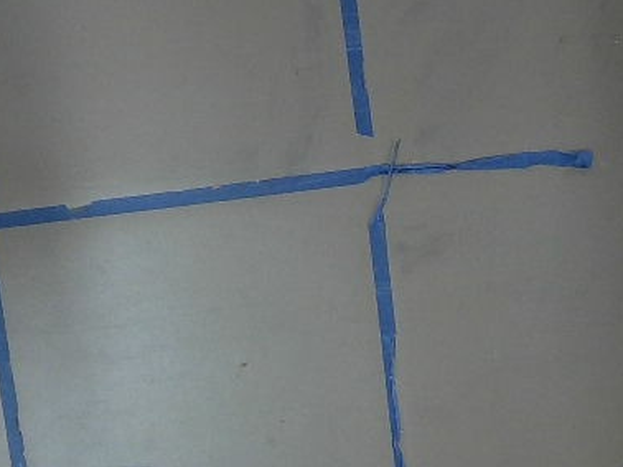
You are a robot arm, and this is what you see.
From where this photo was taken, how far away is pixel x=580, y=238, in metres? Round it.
0.47m

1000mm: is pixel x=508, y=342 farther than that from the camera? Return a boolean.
False

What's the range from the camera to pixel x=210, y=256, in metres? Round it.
0.48m

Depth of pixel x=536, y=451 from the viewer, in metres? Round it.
0.49m

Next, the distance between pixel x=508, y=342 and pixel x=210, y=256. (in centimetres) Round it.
19cm

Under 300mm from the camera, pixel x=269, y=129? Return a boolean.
False

